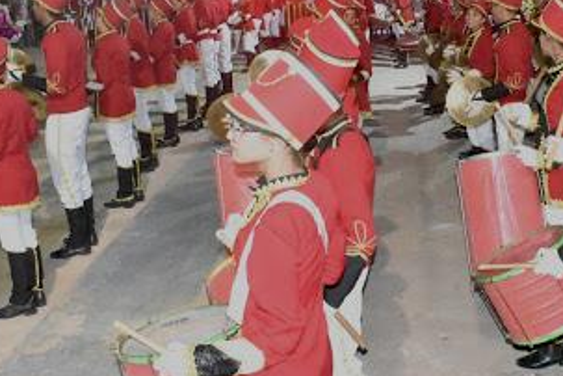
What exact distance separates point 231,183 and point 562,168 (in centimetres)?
205

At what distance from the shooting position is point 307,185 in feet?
8.32

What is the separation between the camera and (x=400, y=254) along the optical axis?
6.94 metres

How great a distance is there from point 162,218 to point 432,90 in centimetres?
604

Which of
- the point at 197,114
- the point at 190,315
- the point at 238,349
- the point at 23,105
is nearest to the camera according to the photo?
the point at 238,349

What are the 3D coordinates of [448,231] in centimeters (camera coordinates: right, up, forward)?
(150, -39, 741)

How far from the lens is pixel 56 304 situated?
253 inches

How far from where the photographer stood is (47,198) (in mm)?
9362

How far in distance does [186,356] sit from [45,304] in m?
4.25

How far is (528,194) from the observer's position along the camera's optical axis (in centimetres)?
483

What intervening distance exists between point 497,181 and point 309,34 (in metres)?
1.57

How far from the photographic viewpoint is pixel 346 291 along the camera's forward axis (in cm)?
321

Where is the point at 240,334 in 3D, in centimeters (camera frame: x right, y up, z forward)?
(-12, -43, 252)

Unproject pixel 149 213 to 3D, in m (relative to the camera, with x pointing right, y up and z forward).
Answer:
(-1.31, -0.25, 8.66)

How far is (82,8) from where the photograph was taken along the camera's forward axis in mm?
25097

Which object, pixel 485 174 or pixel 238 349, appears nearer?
pixel 238 349

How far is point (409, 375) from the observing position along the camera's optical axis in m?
4.87

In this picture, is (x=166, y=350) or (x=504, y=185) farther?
(x=504, y=185)

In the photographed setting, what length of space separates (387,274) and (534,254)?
8.78 ft

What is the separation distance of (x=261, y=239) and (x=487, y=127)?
7.41 meters

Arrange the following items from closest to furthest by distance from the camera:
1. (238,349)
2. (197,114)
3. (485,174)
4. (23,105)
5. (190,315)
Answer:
(238,349), (190,315), (485,174), (23,105), (197,114)

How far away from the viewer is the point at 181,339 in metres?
3.41

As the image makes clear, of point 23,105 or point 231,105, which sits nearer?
point 231,105
